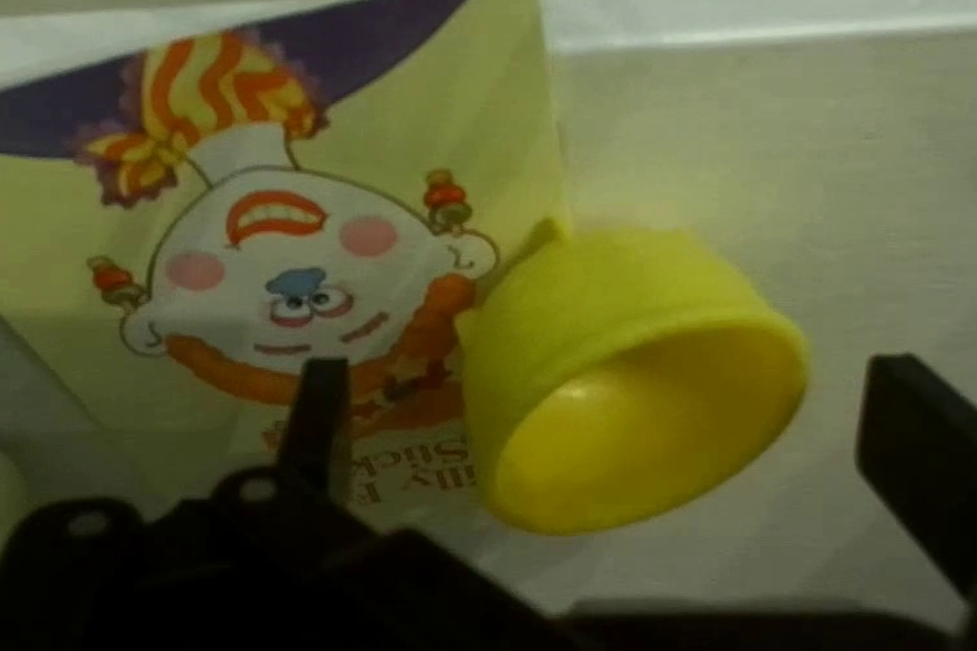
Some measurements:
the yellow bowl grip opening ... 6 cm
